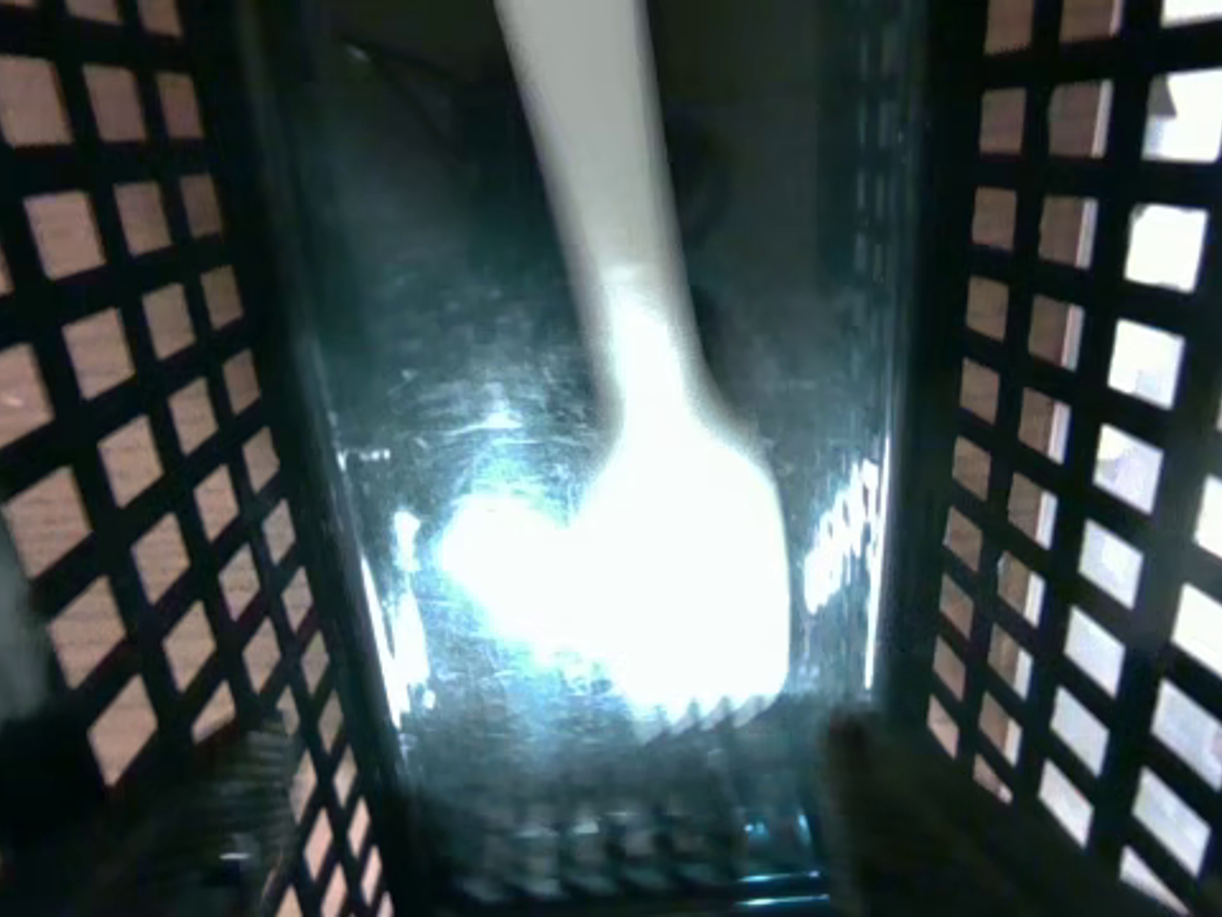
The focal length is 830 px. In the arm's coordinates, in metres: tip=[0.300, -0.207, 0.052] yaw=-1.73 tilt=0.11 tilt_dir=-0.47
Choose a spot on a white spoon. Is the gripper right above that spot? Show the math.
White spoon: pixel (678, 574)
Where the gripper would land: (537, 533)
Error right in the picture ≈ 0.026 m
Error up in the picture ≈ -0.009 m
Picture right, in the arm's axes = (cos(yaw), sin(yaw)) = (cos(-1.73), sin(-1.73)) = (-0.159, -0.987)
Picture up, in the arm's axes = (-sin(yaw), cos(yaw)) = (0.987, -0.159)
Move = error right × picture right + error up × picture up = 0.026 × (-0.159, -0.987) + (-0.009) × (0.987, -0.159) = (-0.013, -0.024) m
New position = tip + move = (0.300, -0.207) + (-0.013, -0.024) = (0.287, -0.231) m
Length of the move = √((-0.013)² + (-0.024)²) = 0.027 m
Lined up (within 0.02 m)? 0.027 ≥ 0.02, so no
